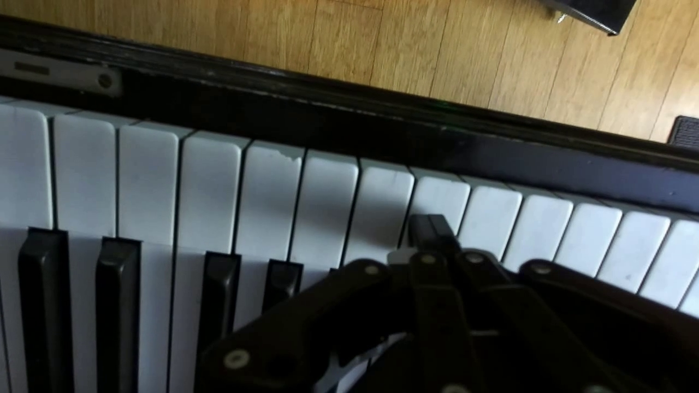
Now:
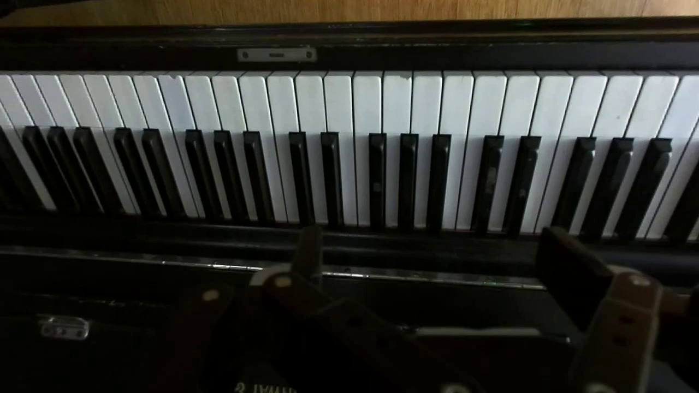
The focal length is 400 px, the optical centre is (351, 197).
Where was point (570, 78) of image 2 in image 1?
[568, 205]
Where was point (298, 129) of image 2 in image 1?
[51, 223]
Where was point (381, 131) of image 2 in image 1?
[231, 249]
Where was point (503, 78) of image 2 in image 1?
[464, 187]
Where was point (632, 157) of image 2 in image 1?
hidden
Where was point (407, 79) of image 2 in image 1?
[294, 161]
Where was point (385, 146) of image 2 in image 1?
[237, 281]
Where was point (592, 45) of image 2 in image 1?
[593, 158]
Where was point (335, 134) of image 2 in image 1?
[134, 244]
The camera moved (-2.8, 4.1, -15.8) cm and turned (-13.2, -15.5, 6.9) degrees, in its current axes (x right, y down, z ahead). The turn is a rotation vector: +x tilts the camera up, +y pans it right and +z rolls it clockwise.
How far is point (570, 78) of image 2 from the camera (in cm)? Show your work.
Same point in image 1: (568, 205)
Lens distortion: small
With the camera's turn undone = (568, 205) rotated by (13.2, 15.5, -6.9) degrees = (742, 61)
Disparity in x = 742 - 570 = 172 px
Pixels from centre = 742 - 351 = 391 px
Depth = (focal length * move right - pixels from centre * move ahead) / disparity = (400 * (-2.8) - 391 * (-15.8)) / 172 = (-1120 - (-6177.8)) / 172 = 5057.8 / 172 = 29.4 cm
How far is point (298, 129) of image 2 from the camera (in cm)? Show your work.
Same point in image 1: (51, 223)
Lens distortion: small
With the camera's turn undone = (51, 223) rotated by (13.2, 15.5, -6.9) degrees = (193, 158)
Disparity in x = 193 - 298 = -105 px
Pixels from centre = 193 - 351 = -158 px
Depth = (focal length * move right - pixels from centre * move ahead) / disparity = (400 * (-2.8) - (-158) * (-15.8)) / (-105) = (-1120 - 2496.4) / (-105) = -3616.4 / (-105) = 34.4 cm
